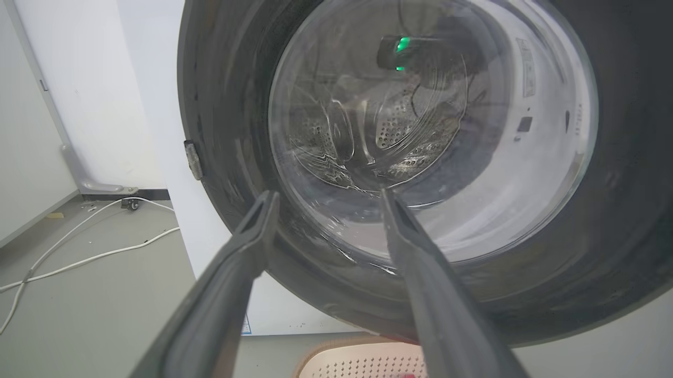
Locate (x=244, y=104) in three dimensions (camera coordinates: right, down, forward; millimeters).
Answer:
(-104, -90, 299)

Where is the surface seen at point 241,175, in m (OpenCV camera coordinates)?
(-0.118, -0.008, 0.333)

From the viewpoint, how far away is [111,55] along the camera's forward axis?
0.778 metres

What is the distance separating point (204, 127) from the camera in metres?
0.292

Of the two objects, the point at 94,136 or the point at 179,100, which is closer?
the point at 179,100

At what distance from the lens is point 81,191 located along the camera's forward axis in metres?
0.967

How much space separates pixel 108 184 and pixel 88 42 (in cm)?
51.7

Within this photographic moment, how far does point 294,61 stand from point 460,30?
0.683 feet

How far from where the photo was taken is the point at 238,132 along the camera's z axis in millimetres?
311

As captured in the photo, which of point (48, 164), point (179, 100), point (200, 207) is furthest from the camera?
point (48, 164)

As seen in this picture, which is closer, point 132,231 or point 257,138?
point 257,138

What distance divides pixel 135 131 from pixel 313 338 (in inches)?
35.55

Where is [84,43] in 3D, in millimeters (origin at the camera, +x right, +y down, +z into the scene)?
(-766, -425, 756)

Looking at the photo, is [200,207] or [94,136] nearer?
[200,207]

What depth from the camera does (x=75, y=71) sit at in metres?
0.793

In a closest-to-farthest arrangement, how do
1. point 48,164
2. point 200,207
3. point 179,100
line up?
point 179,100
point 200,207
point 48,164

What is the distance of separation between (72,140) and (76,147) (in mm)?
27

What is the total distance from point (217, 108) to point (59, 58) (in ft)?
3.066

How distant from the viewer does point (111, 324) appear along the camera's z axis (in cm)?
58.4

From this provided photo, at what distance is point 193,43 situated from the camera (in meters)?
0.256

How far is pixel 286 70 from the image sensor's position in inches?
12.33

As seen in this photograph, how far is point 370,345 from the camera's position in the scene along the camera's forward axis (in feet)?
1.414

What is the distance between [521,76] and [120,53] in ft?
3.410
